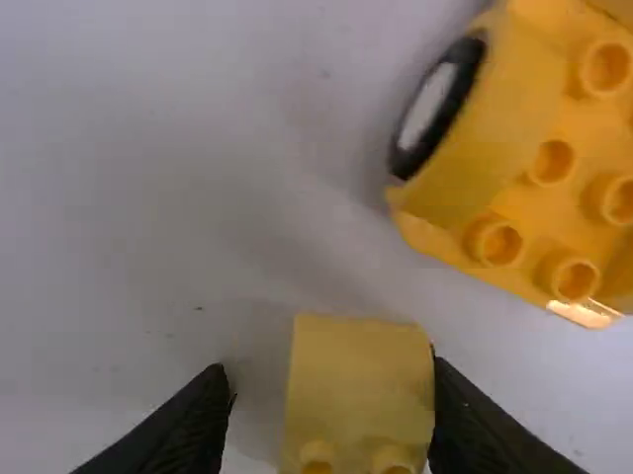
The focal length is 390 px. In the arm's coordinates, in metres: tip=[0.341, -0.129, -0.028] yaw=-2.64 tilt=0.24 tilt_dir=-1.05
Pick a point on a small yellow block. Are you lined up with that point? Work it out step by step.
Small yellow block: at (358, 386)
Spot straight below the gripper: (326, 380)
Gap right in the picture ≈ 0.006 m
Gap up in the picture ≈ 0.008 m
Picture right, in the arm's axes = (cos(yaw), sin(yaw)) = (cos(-2.64), sin(-2.64)) = (-0.877, -0.481)
Picture up, in the arm's axes = (-sin(yaw), cos(yaw)) = (0.481, -0.877)
Move = gap right · picture right + gap up · picture up = 0.006 · (-0.877, -0.481) + 0.008 · (0.481, -0.877) = (-0.001, -0.010) m
New position = tip + move = (0.341, -0.129) + (-0.001, -0.010) = (0.340, -0.139) m
Distance to move = √((-0.001)² + (-0.010)²) = 0.010 m
Lined up (within 0.02 m)? 0.010 < 0.02, so yes
